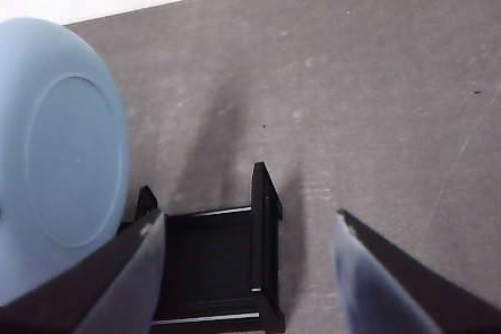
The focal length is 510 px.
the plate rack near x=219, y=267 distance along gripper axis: 269mm
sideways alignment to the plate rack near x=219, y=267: Left: 26mm
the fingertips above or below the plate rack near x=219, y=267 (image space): Above
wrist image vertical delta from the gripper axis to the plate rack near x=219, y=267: Down: 216mm
